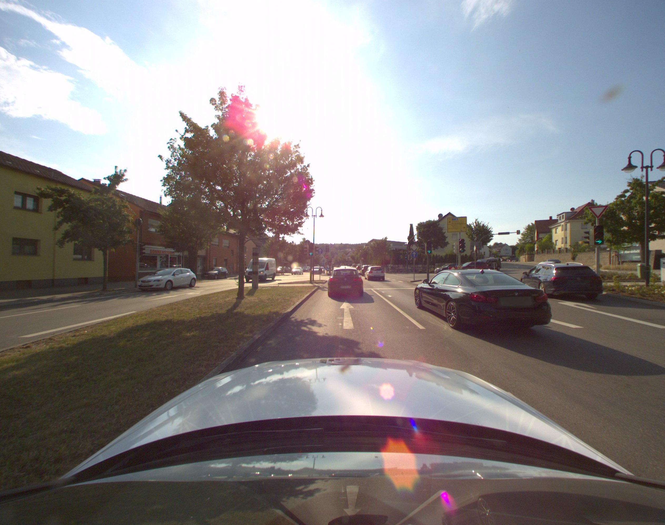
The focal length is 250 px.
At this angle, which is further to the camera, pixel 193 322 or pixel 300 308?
pixel 300 308

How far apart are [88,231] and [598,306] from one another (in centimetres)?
2483

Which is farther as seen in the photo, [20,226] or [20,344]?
[20,226]

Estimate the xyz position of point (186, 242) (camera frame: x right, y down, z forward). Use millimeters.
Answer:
(-14153, -1882, 24885)

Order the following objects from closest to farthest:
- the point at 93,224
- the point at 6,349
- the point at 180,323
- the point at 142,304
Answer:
the point at 6,349 < the point at 180,323 < the point at 142,304 < the point at 93,224

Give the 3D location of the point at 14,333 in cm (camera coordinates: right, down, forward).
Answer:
(-755, 165, 621)

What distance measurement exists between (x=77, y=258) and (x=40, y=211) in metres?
3.94

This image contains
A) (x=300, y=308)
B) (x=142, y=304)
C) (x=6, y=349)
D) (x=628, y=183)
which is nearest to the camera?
(x=6, y=349)

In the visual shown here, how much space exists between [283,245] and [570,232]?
61.2m

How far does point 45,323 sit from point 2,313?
4151 millimetres

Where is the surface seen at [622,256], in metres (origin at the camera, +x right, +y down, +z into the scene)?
(36.56, -0.72, 31.33)

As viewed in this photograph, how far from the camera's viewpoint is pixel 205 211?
8.79 metres

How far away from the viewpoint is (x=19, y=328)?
22.0ft

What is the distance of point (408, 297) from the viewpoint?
38.5 ft

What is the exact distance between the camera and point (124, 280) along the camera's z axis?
24.6 meters

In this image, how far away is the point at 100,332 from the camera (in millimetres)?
5863

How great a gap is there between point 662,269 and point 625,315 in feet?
30.3

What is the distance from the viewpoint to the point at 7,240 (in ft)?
49.4

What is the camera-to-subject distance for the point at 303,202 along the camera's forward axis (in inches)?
384

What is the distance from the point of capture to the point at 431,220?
154 feet

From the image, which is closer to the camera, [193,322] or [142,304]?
[193,322]

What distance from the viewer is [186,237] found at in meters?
24.6

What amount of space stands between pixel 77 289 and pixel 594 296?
2808 centimetres
